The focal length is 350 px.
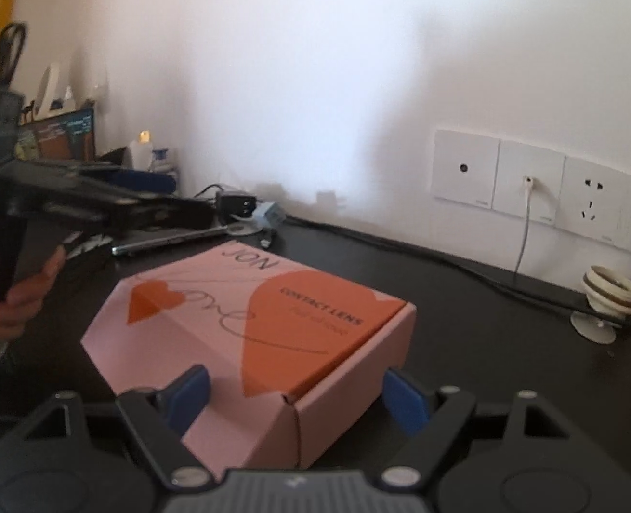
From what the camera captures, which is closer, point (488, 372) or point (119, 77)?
point (488, 372)

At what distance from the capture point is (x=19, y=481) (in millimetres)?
37

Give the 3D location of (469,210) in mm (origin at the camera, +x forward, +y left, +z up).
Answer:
(433, -201, 62)

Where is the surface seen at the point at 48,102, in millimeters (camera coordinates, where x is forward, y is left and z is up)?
(866, 874, 543)

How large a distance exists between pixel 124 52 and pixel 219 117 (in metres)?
0.47

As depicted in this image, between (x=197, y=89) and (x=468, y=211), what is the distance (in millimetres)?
573

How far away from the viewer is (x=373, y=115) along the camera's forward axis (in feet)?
1.56

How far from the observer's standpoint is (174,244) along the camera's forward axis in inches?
19.05

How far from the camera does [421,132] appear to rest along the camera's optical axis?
44.3 cm

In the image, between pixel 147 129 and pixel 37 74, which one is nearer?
pixel 147 129

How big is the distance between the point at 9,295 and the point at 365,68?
491 millimetres

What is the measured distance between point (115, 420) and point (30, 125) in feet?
2.84

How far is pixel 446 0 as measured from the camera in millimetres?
357

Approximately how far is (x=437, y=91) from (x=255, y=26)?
0.35 metres

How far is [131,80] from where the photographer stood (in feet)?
2.60

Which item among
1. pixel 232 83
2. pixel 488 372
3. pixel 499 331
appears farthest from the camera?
pixel 232 83

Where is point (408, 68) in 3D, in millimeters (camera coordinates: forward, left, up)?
(424, -127, 256)

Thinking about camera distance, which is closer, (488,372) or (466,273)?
(488,372)

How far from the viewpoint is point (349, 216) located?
1.802ft

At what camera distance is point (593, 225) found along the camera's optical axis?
0.33m

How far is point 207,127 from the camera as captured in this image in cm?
67.4

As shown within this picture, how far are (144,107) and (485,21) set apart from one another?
78.5 cm

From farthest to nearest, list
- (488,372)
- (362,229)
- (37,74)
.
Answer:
(37,74)
(362,229)
(488,372)
